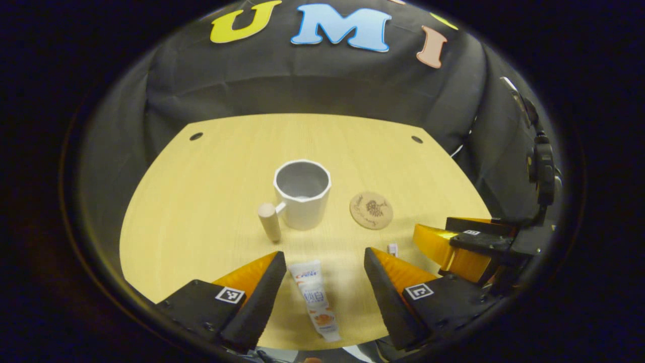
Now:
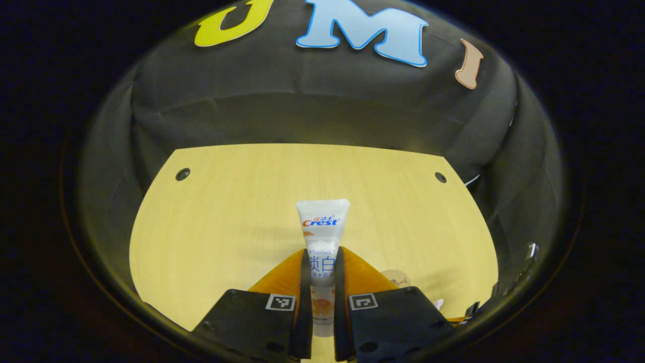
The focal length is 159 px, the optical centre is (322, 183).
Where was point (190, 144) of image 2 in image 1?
[201, 119]
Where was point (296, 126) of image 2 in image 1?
[290, 101]
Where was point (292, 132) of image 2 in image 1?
[287, 106]
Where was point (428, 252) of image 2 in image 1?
[403, 180]
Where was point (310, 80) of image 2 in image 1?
[300, 66]
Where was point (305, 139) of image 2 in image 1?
[298, 111]
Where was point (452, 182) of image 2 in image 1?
[428, 143]
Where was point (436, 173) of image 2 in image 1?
[413, 136]
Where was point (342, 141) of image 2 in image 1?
[328, 113]
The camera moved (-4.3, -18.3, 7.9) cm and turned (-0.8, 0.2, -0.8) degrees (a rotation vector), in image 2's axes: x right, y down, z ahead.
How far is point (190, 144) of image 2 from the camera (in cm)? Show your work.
Match in image 1: (201, 119)
Lens distortion: too large to triangulate
Depth by eye ~ 46.5 cm
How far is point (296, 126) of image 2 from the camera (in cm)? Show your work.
Match in image 1: (290, 101)
Lens distortion: too large to triangulate
Depth by eye ~ 48.1 cm
